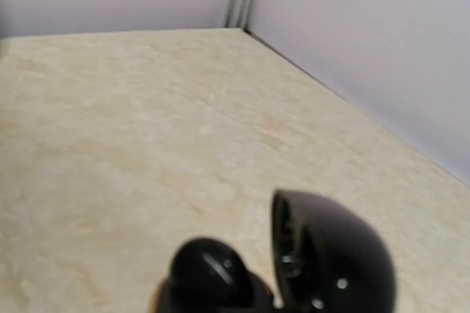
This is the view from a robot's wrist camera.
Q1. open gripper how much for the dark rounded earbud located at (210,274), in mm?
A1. 15 millimetres

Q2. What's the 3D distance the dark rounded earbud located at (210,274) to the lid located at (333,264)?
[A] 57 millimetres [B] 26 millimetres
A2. B

